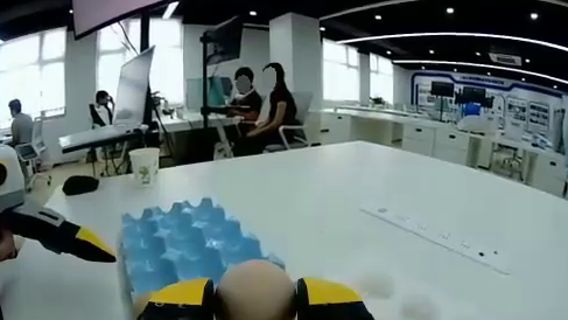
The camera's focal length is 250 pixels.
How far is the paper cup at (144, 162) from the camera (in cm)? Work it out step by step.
Real span ≈ 8.0 cm
Endpoints: (144, 148), (144, 185)
Span in pixels = 185 − 148 = 37 px
Distance from the camera = focal length × real span ÷ span in pixels = 250 × 8.0 ÷ 37 = 54.1 cm
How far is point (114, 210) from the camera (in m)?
0.398
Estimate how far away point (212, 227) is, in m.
0.295
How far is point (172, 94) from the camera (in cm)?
432.1
